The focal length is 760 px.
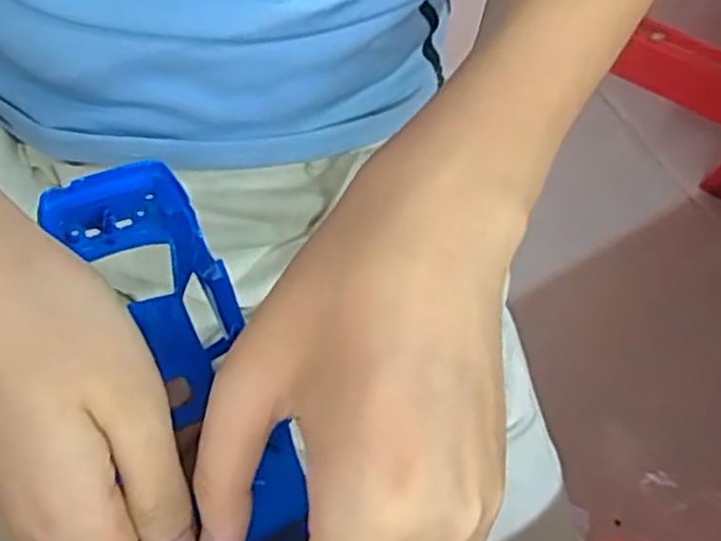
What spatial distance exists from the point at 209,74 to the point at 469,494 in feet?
0.692

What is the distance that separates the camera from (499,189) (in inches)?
8.54

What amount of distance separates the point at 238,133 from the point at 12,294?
17.8 centimetres

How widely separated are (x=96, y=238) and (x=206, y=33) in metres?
0.108

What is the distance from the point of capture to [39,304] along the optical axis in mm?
176

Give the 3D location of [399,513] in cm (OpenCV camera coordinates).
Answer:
(0.6, 5.2, 17.1)

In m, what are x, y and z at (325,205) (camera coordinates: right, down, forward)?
(-0.020, -0.031, 0.364)

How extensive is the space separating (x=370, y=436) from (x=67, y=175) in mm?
221

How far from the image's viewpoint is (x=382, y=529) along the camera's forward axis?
0.170 meters

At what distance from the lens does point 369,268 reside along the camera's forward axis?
0.614ft

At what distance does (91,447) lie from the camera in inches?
7.04

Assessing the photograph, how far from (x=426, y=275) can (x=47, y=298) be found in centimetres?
9.4

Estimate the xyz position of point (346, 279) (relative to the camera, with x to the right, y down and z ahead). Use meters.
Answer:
(-0.005, 0.002, 0.187)

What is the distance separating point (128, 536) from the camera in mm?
189

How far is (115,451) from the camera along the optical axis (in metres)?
0.185

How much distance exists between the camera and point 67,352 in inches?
6.95

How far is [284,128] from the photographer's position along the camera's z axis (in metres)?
0.344
